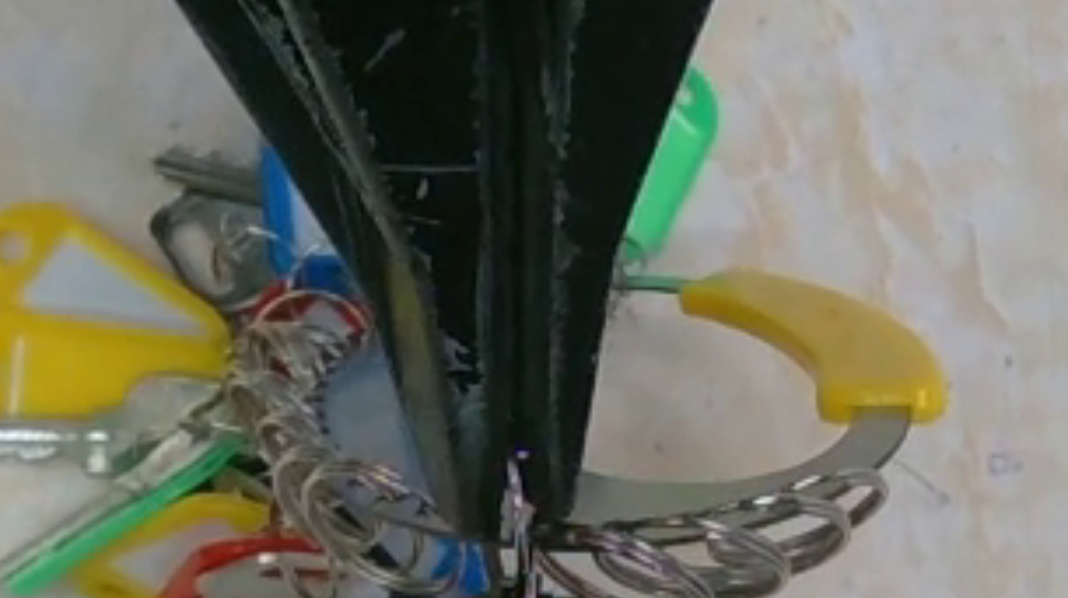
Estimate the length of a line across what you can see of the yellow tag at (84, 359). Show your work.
Real size ≈ 1.6 cm
Endpoints: (84, 323), (84, 414)
Size in pixels = 414 − 323 = 91 px
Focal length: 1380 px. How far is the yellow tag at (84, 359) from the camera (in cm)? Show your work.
Distance = focal length × real size ÷ size in pixels = 1380 × 1.6 ÷ 91 = 24.3 cm
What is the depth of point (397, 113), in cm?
10.5
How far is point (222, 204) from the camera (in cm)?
25.3
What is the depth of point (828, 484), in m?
0.161
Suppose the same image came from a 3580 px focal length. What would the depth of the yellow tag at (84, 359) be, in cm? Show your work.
Distance = focal length × real size ÷ size in pixels = 3580 × 1.6 ÷ 91 = 62.9 cm
